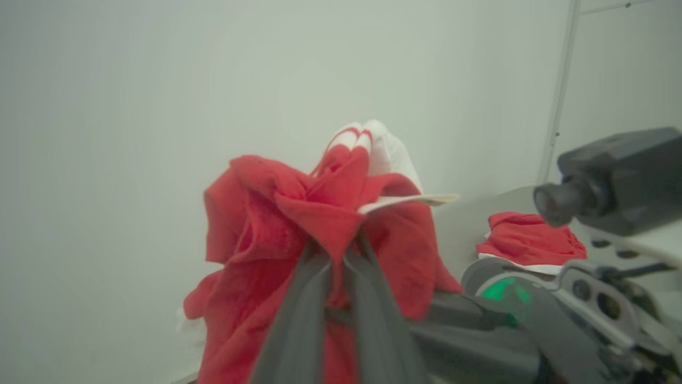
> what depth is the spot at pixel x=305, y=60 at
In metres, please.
approximately 0.582 m
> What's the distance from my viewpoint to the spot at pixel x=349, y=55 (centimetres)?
approximately 64.1 cm
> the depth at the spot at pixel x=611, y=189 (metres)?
approximately 0.094 m
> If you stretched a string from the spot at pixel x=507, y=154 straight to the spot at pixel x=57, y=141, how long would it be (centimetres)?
approximately 159.9 cm
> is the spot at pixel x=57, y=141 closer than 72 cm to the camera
yes
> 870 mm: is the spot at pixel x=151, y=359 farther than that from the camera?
no
